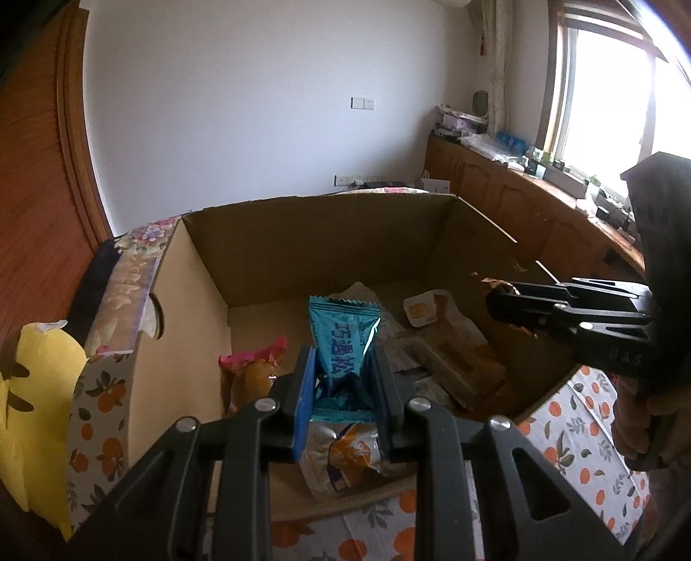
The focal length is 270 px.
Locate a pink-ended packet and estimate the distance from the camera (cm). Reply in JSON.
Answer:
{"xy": [249, 370], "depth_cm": 19.9}

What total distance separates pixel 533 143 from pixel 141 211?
278.4 cm

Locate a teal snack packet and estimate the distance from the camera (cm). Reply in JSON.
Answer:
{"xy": [343, 340], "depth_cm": 12.2}

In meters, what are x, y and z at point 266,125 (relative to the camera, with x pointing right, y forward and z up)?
(-0.494, 1.427, 1.035)

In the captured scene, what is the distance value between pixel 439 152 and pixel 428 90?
510 mm

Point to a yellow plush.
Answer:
[39,397]

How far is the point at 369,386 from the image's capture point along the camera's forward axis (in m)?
0.105

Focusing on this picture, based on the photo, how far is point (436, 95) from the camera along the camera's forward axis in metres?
1.558

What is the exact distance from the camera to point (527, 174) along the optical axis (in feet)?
3.902

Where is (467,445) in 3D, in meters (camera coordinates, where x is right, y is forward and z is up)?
(0.037, 0.062, -0.047)

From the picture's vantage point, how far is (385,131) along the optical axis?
1691 mm

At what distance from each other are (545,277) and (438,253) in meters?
0.153

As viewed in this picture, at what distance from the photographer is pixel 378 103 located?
1.531 metres

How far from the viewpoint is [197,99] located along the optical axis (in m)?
1.140

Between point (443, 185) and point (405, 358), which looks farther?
point (443, 185)

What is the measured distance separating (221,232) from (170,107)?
166.9 cm

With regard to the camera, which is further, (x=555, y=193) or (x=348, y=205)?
(x=555, y=193)

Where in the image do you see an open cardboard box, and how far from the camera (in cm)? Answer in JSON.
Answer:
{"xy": [267, 241], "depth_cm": 25.0}

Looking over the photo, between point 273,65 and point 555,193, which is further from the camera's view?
point 273,65

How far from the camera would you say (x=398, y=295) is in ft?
1.058

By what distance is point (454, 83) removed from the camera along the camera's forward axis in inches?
59.41
